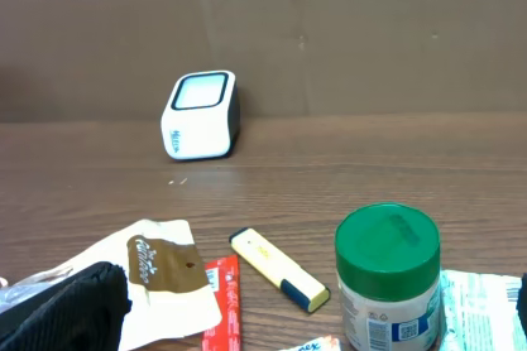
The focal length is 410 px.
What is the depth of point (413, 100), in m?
0.614
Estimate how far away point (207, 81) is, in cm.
59.0
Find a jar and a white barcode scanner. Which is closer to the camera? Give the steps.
Jar: pixel (386, 237), depth ≈ 25.1 cm
White barcode scanner: pixel (200, 115), depth ≈ 53.2 cm
Depths: 25.1 < 53.2
Answer: jar
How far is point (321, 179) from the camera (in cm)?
47.9
